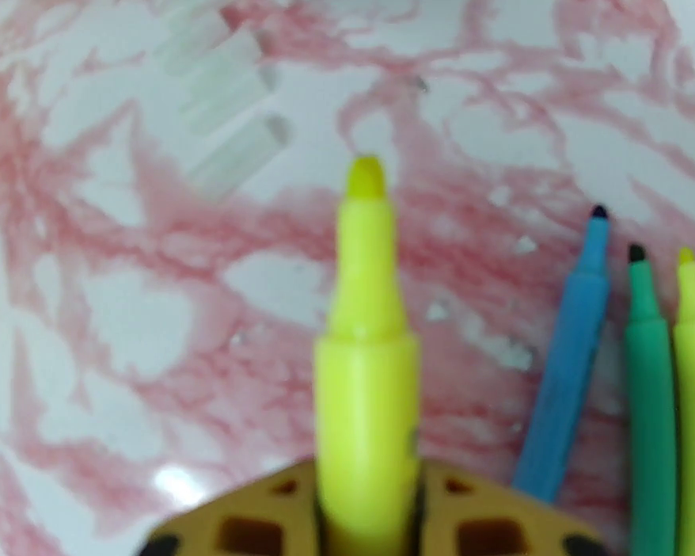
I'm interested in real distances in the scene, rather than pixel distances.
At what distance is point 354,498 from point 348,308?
0.027m

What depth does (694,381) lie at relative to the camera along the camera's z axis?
13.4 centimetres

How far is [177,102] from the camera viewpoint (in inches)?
8.57

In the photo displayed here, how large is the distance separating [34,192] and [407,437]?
0.779 ft

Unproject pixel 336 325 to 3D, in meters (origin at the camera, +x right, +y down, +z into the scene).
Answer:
(-0.001, 0.006, 0.072)

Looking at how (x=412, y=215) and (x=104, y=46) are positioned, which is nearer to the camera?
(x=412, y=215)

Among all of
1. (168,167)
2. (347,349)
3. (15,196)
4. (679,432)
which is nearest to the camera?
(347,349)

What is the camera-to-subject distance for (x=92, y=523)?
0.180 m

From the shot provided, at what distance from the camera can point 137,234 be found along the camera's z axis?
0.673ft

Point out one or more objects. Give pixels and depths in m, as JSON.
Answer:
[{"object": "yellow felt-tip pen", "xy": [363, 338], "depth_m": 0.070}]

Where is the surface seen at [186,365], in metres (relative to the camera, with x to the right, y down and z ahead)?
(-0.059, 0.033, 0.186)

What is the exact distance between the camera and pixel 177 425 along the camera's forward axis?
182 millimetres

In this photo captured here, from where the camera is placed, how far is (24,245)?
22.1 centimetres

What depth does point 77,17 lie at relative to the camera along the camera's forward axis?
0.258m

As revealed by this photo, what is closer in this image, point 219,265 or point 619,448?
point 619,448

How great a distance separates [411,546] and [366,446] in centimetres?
2.0

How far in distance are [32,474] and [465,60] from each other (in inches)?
10.15

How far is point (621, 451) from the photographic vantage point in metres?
0.145
